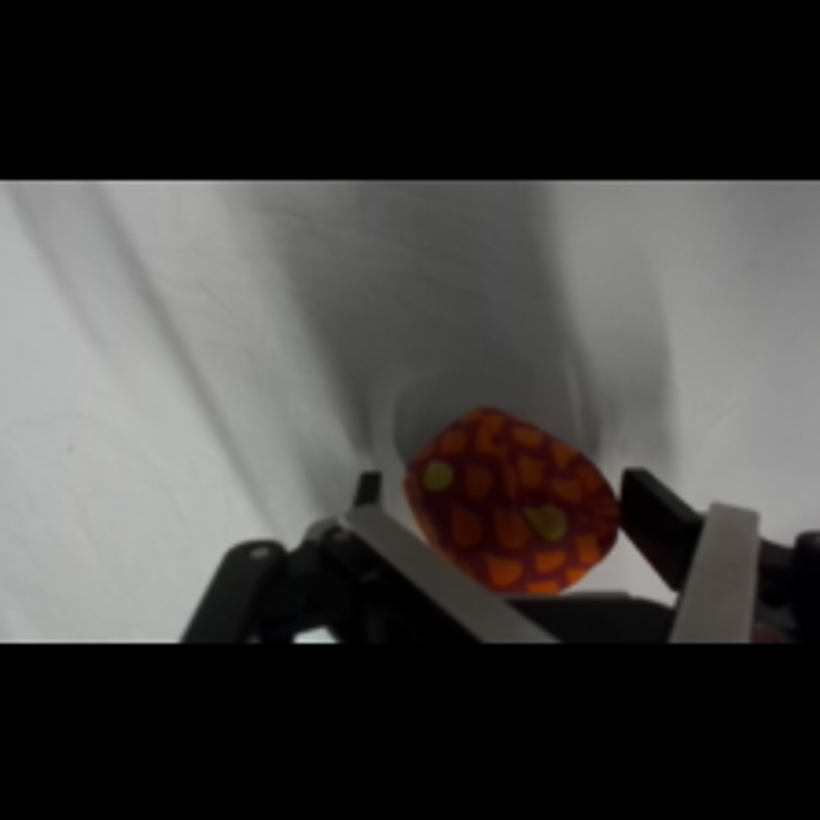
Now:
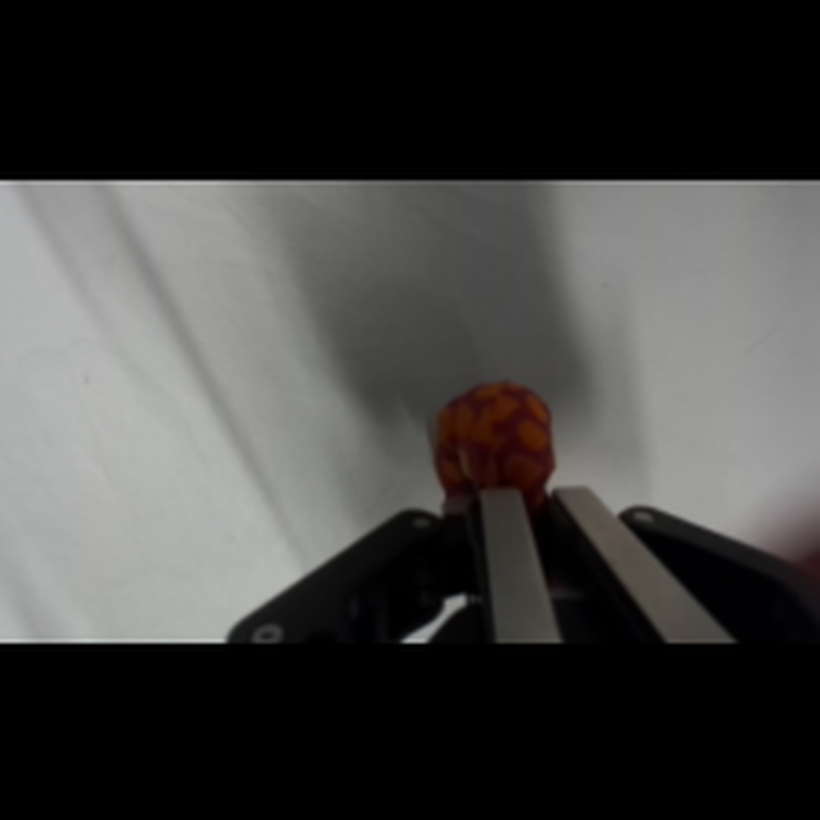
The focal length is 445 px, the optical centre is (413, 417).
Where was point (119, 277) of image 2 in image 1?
[103, 354]
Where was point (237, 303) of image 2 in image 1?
[217, 378]
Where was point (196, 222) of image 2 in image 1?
[178, 305]
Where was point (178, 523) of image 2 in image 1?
[159, 584]
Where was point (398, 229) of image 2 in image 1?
[371, 313]
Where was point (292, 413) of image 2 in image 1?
[271, 480]
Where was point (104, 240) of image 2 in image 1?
[89, 320]
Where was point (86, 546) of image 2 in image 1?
[67, 605]
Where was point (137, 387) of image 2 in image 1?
[120, 455]
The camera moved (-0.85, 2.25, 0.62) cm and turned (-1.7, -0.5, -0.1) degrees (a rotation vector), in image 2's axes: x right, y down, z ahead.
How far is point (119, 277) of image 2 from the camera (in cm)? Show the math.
In image 1: (103, 354)
Lens distortion: small
Without the rotation = (103, 354) rotated by (1.7, 0.5, 0.1) degrees = (107, 340)
Disparity in y = 340 - 277 = 63 px
Pixels from centre = 340 - 417 = -77 px
Depth = (focal length * move down - pixels from centre * move ahead) / disparity = (445 * 2.25 - (-77) * 0.62) / 63 = (1001.25 - (-47.74)) / 63 = 1048.99 / 63 = 16.7 cm
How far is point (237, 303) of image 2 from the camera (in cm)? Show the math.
In image 1: (217, 378)
Lens distortion: small
Without the rotation = (217, 378) rotated by (1.7, 0.5, 0.1) degrees = (221, 364)
Disparity in y = 364 - 303 = 61 px
Pixels from centre = 364 - 417 = -53 px
Depth = (focal length * move down - pixels from centre * move ahead) / disparity = (445 * 2.25 - (-53) * 0.62) / 61 = (1001.25 - (-32.86)) / 61 = 1034.11 / 61 = 17.0 cm
